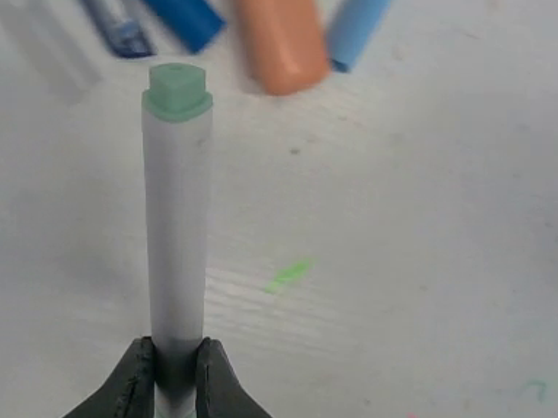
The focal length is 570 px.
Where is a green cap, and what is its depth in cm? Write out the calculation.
Location: (177, 96)
Opposite edges: (144, 92), (207, 92)
Size in the image = 207 - 144 = 63 px
Actual size ≈ 1.1 cm
Distance = focal length * actual size / size in the image = 570 * 1.1 / 63 = 10.0 cm
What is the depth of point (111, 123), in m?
0.186
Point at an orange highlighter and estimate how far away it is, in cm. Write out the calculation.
Location: (283, 34)
Opposite edges: (242, 27), (316, 12)
Size in the image = sqrt((316 - 242)^2 + (27 - 12)^2) = 76 px
Actual size ≈ 2.3 cm
Distance = focal length * actual size / size in the image = 570 * 2.3 / 76 = 17.2 cm
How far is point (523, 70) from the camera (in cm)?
21.2
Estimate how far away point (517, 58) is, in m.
0.210
